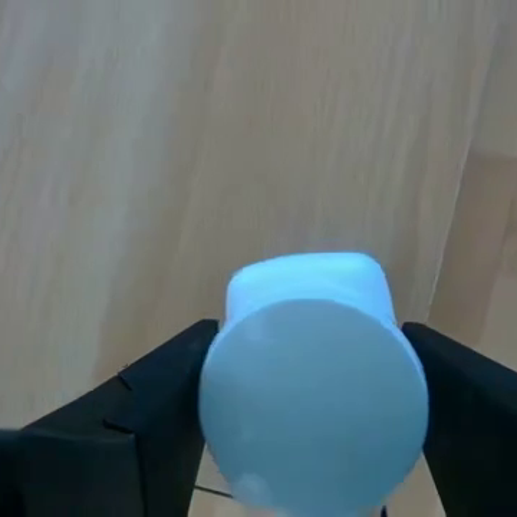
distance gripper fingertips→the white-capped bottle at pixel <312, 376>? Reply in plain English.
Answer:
Straight-line range from the fingertips to the white-capped bottle at pixel <312, 376>: 1.2 inches.
